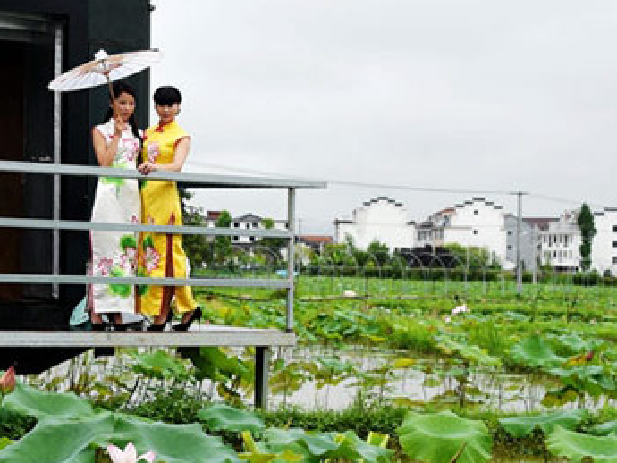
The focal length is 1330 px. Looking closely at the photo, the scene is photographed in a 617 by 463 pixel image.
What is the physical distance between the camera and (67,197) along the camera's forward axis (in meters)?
8.01

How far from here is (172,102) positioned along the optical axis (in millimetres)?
7780

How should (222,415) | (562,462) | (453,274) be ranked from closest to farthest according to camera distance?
(222,415) < (562,462) < (453,274)

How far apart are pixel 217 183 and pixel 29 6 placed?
1530mm

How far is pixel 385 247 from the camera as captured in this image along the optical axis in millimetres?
61944

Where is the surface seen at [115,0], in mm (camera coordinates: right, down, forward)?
(-1232, -1474, 8462)

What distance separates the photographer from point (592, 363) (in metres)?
10.6

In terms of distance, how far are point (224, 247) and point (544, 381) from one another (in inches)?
784

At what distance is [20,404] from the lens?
473 cm

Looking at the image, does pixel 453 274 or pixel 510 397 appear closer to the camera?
pixel 510 397

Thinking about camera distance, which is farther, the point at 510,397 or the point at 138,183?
the point at 510,397

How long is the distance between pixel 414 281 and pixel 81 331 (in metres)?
32.3

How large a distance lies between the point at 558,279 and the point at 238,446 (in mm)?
40226

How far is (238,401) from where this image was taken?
9.09 m

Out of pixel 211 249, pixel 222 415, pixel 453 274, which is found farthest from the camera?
pixel 453 274

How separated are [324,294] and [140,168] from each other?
20739 millimetres

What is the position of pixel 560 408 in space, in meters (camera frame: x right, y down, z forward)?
(1.69, 1.20, 9.22)

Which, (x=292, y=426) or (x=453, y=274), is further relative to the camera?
(x=453, y=274)

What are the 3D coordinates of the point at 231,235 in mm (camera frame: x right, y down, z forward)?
(-460, 21, 7957)

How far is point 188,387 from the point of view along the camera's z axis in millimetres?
9816

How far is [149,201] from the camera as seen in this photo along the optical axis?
796 cm

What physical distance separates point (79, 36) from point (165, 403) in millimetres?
2263

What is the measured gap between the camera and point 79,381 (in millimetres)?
10287
